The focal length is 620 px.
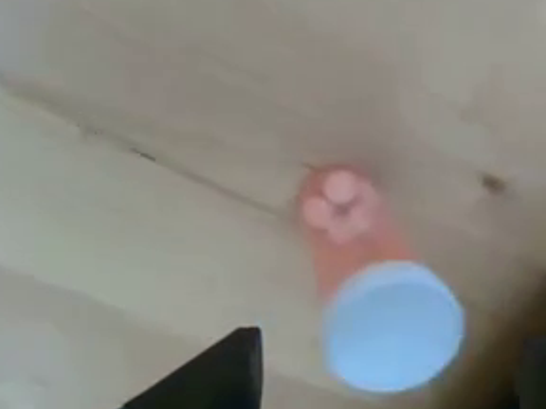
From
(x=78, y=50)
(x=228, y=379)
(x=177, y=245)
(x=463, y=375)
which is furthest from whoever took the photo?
(x=463, y=375)

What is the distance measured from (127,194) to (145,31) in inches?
1.61

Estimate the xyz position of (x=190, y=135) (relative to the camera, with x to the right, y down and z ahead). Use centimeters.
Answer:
(-2.0, -1.7, 15.7)

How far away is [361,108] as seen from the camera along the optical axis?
0.514ft

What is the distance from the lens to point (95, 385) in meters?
0.187

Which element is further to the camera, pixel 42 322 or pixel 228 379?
pixel 42 322

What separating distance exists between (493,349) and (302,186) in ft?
0.289

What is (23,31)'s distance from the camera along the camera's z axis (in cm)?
14.5

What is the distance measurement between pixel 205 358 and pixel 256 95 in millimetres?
81

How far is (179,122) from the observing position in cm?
15.5

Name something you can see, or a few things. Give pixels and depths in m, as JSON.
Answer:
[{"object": "white cap", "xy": [366, 298], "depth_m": 0.109}]

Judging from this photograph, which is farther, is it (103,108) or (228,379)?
(103,108)

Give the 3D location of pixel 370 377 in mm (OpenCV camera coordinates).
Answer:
(19, 33, 113)

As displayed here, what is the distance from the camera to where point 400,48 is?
0.151 meters

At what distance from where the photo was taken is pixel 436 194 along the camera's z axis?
0.168 m

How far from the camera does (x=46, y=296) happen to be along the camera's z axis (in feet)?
0.568

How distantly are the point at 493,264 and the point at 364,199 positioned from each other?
48 millimetres

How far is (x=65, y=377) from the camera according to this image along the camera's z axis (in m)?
0.185
